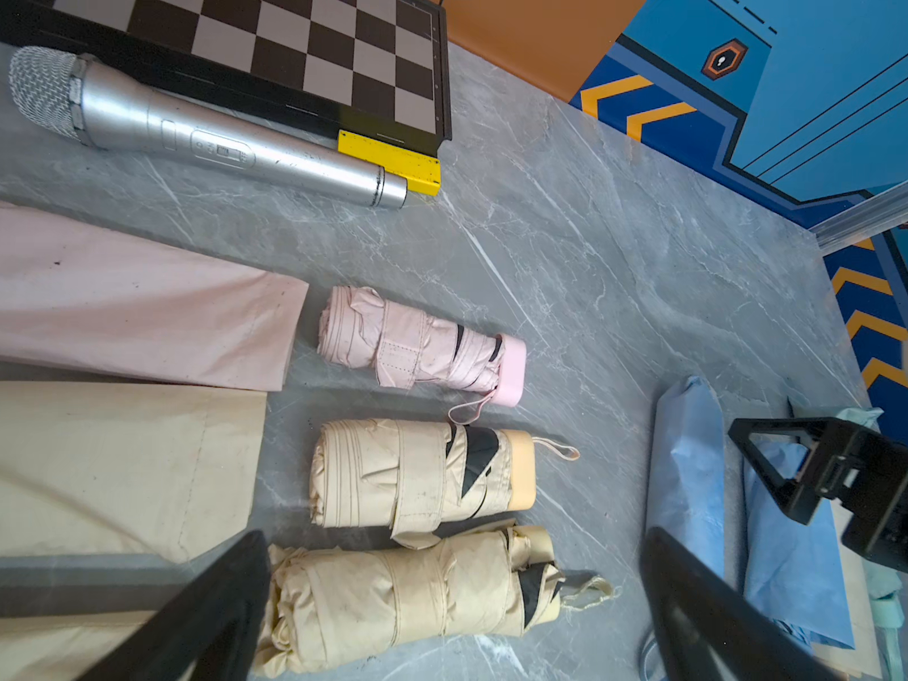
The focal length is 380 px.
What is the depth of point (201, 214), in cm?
26.8
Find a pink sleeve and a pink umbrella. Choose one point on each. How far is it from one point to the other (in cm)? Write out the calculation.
Pink sleeve: at (101, 300), depth ≈ 21.6 cm
Pink umbrella: at (420, 343), depth ≈ 26.3 cm
Gap in the image plane ≈ 17.7 cm
Depth gap = 26.3 − 21.6 = 4.7 cm
Distance = √(gap in the image plane² + depth gap²) = √(17.7² + 4.7²) = 18.3 cm
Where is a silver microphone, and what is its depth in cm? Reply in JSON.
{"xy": [207, 135], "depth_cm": 25.2}
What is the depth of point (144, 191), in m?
0.26
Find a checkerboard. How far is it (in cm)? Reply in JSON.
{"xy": [278, 41], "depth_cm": 29.2}
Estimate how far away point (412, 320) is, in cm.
26.7
